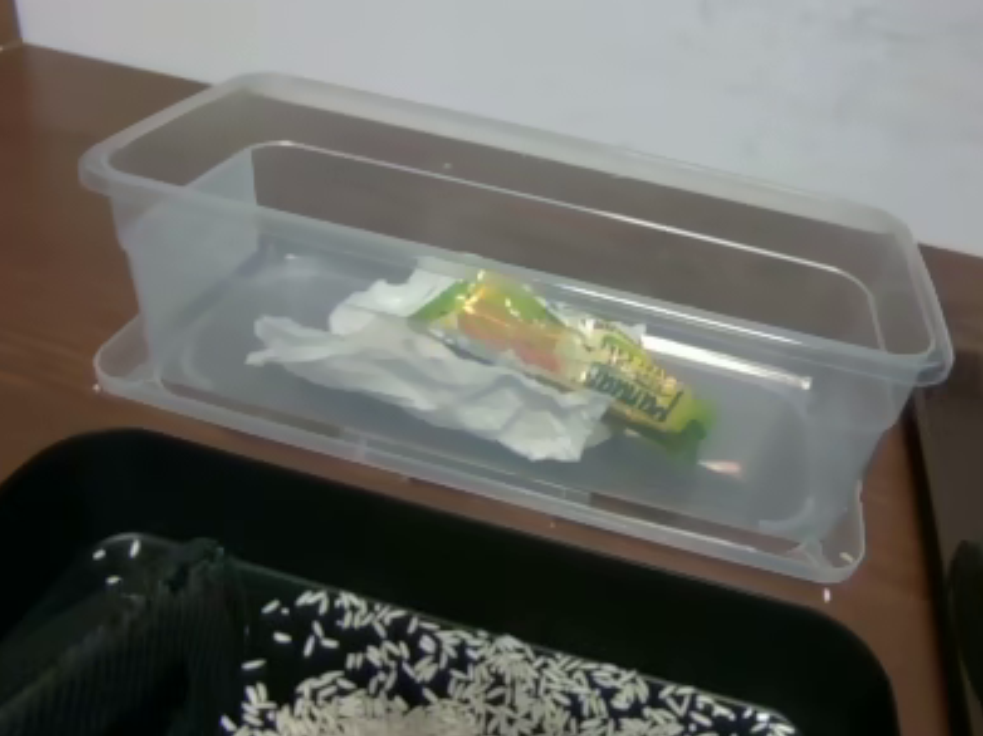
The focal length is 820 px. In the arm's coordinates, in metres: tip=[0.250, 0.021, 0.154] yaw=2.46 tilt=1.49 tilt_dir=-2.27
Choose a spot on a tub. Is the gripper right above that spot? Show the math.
Tub: at (888, 287)
Spot straight below the gripper: below the picture
Error right in the picture ≈ 0.147 m
Error up in the picture ≈ 0.239 m
Picture right, in the arm's axes = (cos(yaw), sin(yaw)) = (cos(2.46), sin(2.46)) = (-0.777, 0.630)
Picture up, in the arm's axes = (-sin(yaw), cos(yaw)) = (-0.630, -0.777)
Move = error right · picture right + error up · picture up = 0.147 · (-0.777, 0.630) + 0.239 · (-0.630, -0.777) = (-0.265, -0.093) m
Goal = tip + move = (0.250, 0.021) + (-0.265, -0.093) = (-0.015, -0.072) m
Distance to move = √((-0.265)² + (-0.093)²) = 0.281 m
Lined up (within 0.02 m)? 0.281 ≥ 0.02, so no
